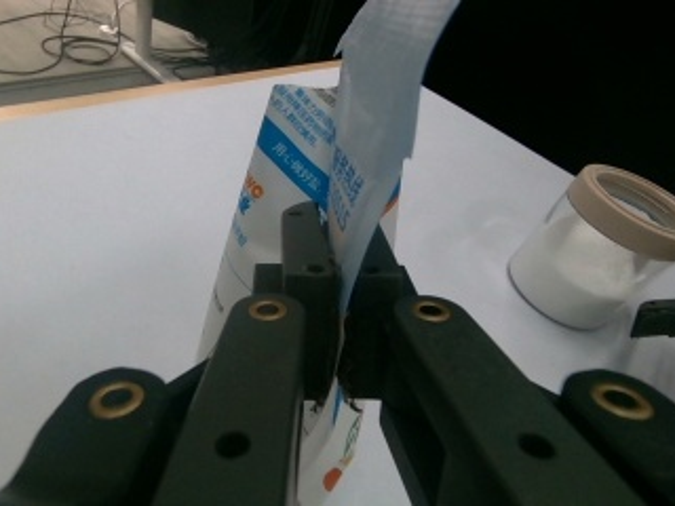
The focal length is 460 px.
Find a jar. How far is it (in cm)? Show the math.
Pixel: (608, 245)
Opposite edges: (538, 310), (661, 187)
Apparent size = √((661 − 538)² + (310 − 187)²) = 174 px
Actual size ≈ 11.7 cm
Depth = focal length × actual size / apparent size = 460 × 11.7 / 174 = 30.9 cm
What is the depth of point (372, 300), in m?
0.087
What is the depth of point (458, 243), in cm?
37.2
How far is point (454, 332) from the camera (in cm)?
7.2
